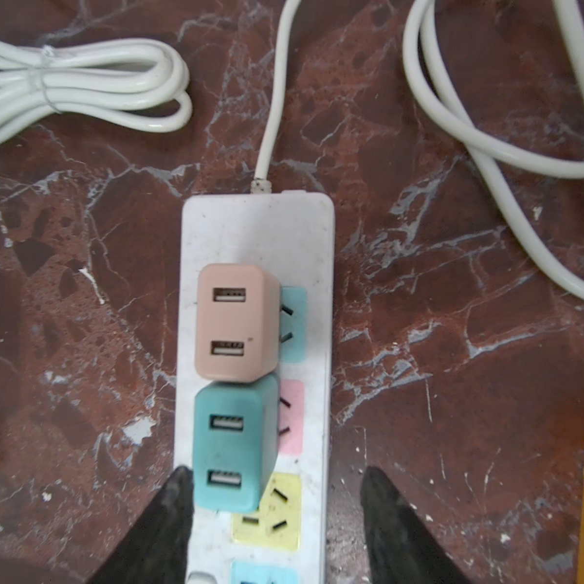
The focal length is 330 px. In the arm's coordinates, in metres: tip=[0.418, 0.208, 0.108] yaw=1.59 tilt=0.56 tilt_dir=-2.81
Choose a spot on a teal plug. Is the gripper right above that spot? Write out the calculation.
Teal plug: pixel (232, 444)
Going straight down, the gripper lands at: (294, 415)
Gap right in the image ~ -0.017 m
Gap up in the image ~ 0.002 m
Image right, in the arm's axes = (cos(yaw), sin(yaw)) = (cos(1.59), sin(1.59)) = (-0.019, 1.000)
Image up, in the arm's axes = (-sin(yaw), cos(yaw)) = (-1.000, -0.019)
Move = gap right * image right + gap up * image up = -0.017 * (-0.019, 1.000) + 0.002 * (-1.000, -0.019) = (-0.002, -0.017) m
Goal = tip + move = (0.418, 0.208) + (-0.002, -0.017) = (0.416, 0.191) m
Length of the move = sqrt((-0.002)**2 + (-0.017)**2) = 0.017 m
Lined up (within 0.02 m)? 0.017 < 0.02, so yes
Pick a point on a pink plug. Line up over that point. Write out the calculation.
Pink plug: pixel (235, 324)
Going straight down, the gripper lands at: (294, 415)
Gap right in the image ~ -0.015 m
Gap up in the image ~ 0.041 m
Image right, in the arm's axes = (cos(yaw), sin(yaw)) = (cos(1.59), sin(1.59)) = (-0.019, 1.000)
Image up, in the arm's axes = (-sin(yaw), cos(yaw)) = (-1.000, -0.019)
Move = gap right * image right + gap up * image up = -0.015 * (-0.019, 1.000) + 0.041 * (-1.000, -0.019) = (-0.041, -0.016) m
Goal = tip + move = (0.418, 0.208) + (-0.041, -0.016) = (0.377, 0.192) m
Length of the move = sqrt((-0.041)**2 + (-0.016)**2) = 0.044 m
Lined up before moving (within 0.02 m)? 0.044 >= 0.02, so no
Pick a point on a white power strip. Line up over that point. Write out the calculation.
White power strip: pixel (257, 223)
Going straight down, the gripper lands at: (294, 415)
Gap right in the image ~ -0.017 m
Gap up in the image ~ 0.087 m
Image right, in the arm's axes = (cos(yaw), sin(yaw)) = (cos(1.59), sin(1.59)) = (-0.019, 1.000)
Image up, in the arm's axes = (-sin(yaw), cos(yaw)) = (-1.000, -0.019)
Move = gap right * image right + gap up * image up = -0.017 * (-0.019, 1.000) + 0.087 * (-1.000, -0.019) = (-0.087, -0.019) m
Goal = tip + move = (0.418, 0.208) + (-0.087, -0.019) = (0.331, 0.189) m
Length of the move = sqrt((-0.087)**2 + (-0.019)**2) = 0.089 m
Lined up before moving (within 0.02 m)? 0.089 >= 0.02, so no
